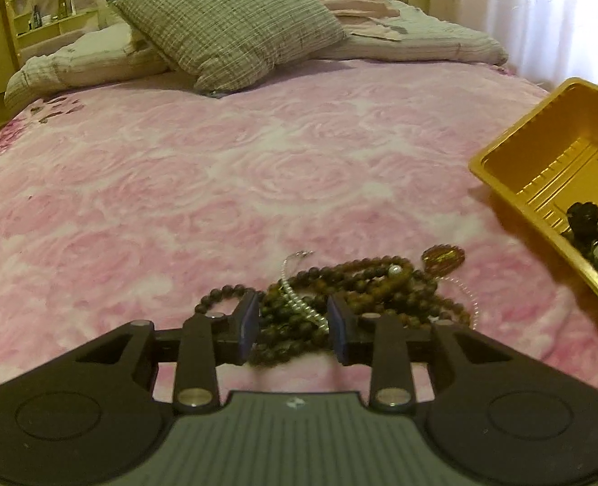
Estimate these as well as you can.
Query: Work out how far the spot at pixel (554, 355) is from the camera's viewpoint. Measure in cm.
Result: 16.3 centimeters
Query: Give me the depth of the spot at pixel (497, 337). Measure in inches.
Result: 7.3 inches
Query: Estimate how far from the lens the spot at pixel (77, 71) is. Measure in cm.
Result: 64.5 centimeters
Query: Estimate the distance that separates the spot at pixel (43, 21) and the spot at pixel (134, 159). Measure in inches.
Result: 75.0 inches
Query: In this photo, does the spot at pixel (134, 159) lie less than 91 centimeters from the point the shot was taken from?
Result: Yep
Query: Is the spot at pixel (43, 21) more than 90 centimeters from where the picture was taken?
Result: Yep
